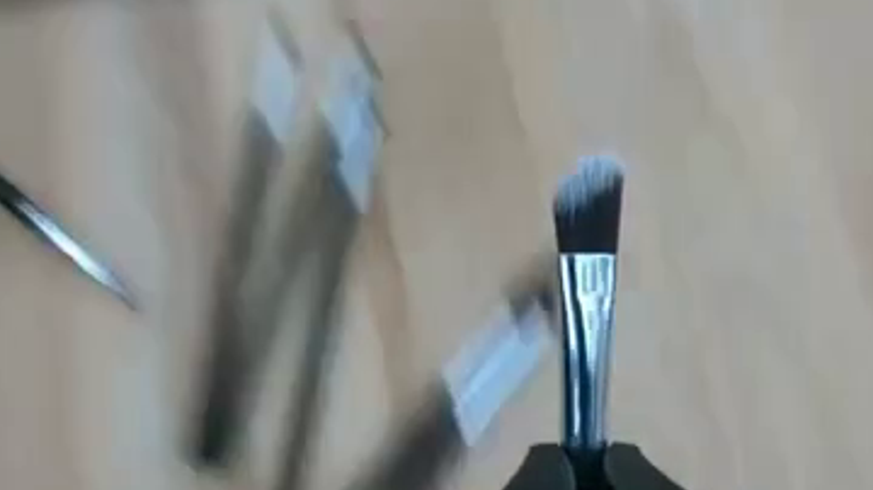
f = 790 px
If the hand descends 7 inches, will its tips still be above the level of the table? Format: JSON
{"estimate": false}
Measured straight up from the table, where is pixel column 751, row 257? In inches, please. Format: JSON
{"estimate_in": 0.0}
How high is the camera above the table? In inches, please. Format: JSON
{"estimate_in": 8.4}
